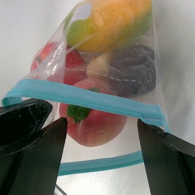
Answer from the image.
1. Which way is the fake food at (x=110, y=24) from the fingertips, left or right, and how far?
0.8 cm right
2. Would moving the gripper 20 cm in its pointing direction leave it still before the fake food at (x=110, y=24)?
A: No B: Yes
A
